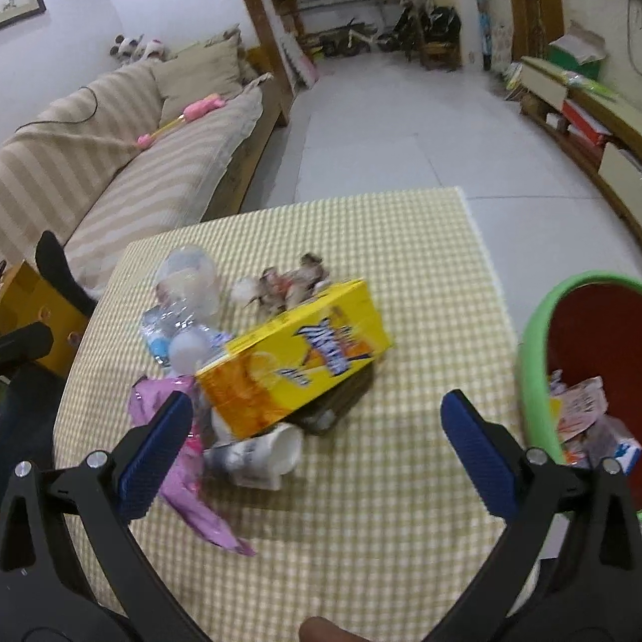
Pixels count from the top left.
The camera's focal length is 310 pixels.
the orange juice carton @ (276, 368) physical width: 5.9 centimeters
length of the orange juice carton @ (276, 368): 12.4 centimeters
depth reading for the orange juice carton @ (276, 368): 19.0 centimeters
